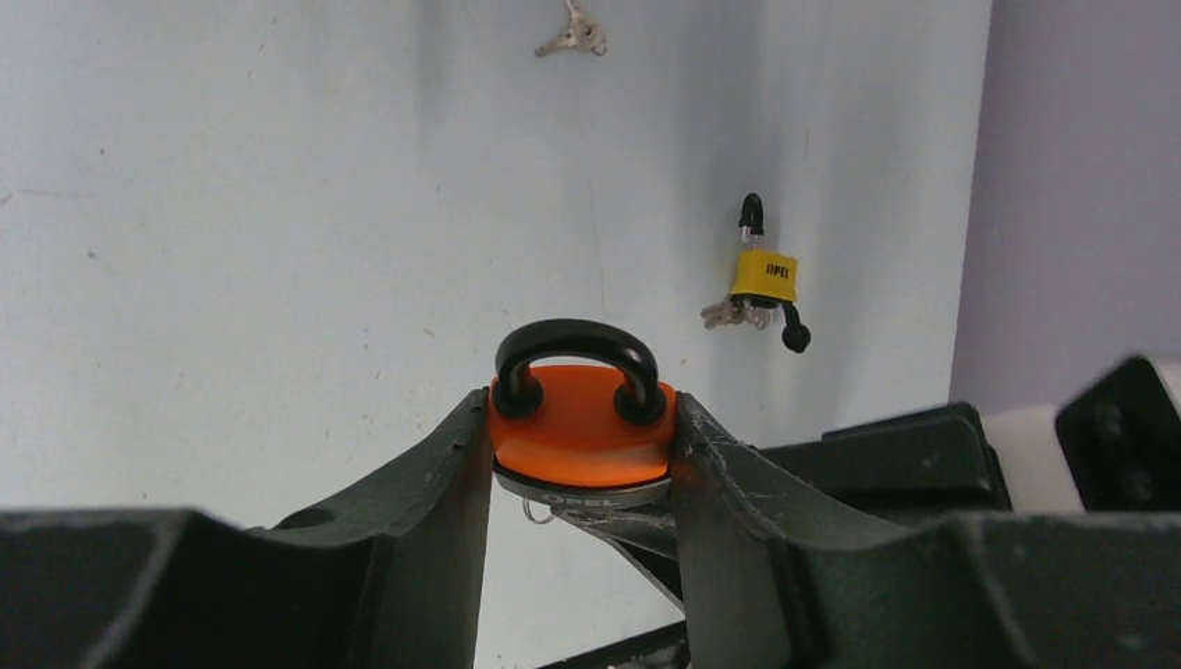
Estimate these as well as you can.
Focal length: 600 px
A grasp on the orange padlock requires a jaw opening of about 4.1 centimetres.
The camera is separated from the orange padlock by 12.6 centimetres.
